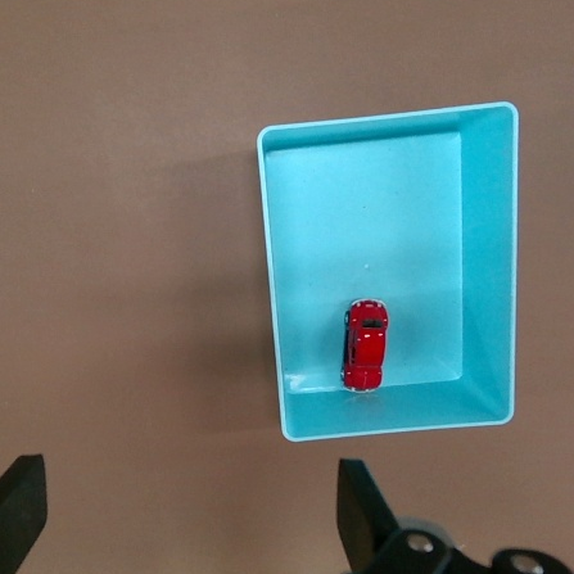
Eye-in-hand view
does the car fall within 1000 millimetres of gripper tips
Return JSON. -> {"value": true}
